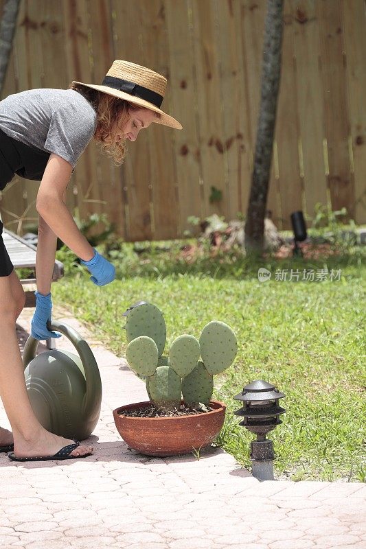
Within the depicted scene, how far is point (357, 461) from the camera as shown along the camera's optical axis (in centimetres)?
494

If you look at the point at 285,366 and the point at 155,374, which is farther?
the point at 285,366

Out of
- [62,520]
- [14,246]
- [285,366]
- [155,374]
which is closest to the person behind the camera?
[62,520]

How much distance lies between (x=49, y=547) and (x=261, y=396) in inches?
43.7

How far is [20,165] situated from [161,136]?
290 inches

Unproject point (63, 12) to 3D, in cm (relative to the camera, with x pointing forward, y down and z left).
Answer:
(1235, -244, 111)

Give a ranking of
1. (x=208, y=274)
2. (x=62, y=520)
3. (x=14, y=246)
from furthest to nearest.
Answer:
(x=208, y=274)
(x=14, y=246)
(x=62, y=520)

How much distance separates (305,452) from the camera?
5093mm

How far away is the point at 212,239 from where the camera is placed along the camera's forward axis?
12.3m

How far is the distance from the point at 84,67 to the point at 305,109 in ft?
6.98

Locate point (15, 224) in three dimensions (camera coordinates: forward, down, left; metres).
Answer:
(12.42, -0.47, 1.56)

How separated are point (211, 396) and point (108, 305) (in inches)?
153

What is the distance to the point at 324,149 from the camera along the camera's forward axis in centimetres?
1272

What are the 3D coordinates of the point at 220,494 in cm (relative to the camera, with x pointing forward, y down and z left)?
(451, 75, -13)

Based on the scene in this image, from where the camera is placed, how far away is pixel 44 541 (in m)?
3.96

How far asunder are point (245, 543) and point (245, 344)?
12.3ft

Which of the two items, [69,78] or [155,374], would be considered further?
[69,78]

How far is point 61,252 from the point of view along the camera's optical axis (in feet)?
37.7

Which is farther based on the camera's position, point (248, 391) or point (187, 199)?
point (187, 199)

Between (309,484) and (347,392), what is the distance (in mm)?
1721

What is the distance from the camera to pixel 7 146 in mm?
5055

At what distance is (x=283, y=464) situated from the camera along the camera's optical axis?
4903 millimetres

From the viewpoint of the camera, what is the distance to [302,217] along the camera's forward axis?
11882 millimetres
